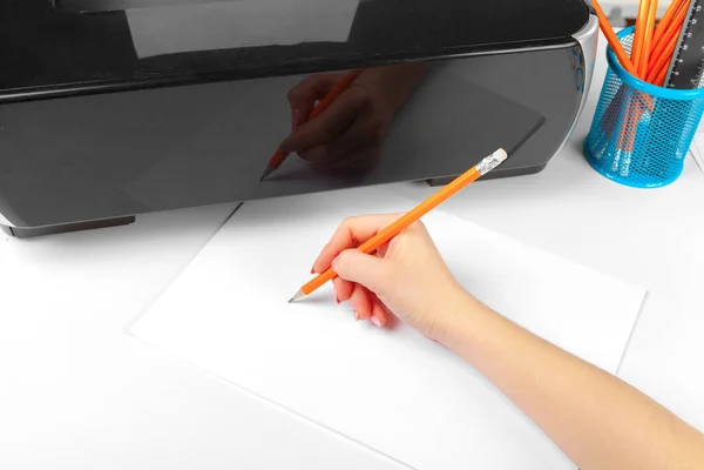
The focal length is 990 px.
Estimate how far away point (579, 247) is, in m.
0.744
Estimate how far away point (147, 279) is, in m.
0.710
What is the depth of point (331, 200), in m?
0.773
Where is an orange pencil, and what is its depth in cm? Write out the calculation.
Location: (411, 216)
Edge pixels: (289, 301), (505, 150)
Size in pixels = √((505 − 289)² + (301 − 150)²) = 264 px
Real size ≈ 17.5 cm
Depth = focal length × real size / size in pixels = 990 × 17.5 / 264 = 65.6 cm
